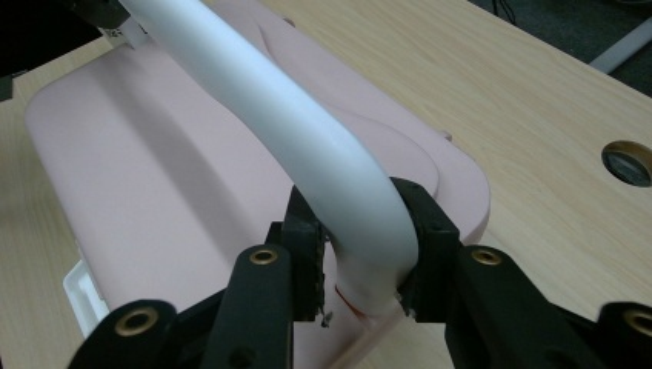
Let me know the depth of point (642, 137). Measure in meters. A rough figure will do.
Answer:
0.31
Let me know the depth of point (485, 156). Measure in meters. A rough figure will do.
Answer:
0.31
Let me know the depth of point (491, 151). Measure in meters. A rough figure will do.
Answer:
0.31
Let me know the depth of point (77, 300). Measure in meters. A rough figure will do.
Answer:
0.28
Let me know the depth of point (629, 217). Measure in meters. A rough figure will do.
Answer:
0.27
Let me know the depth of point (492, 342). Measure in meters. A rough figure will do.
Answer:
0.05
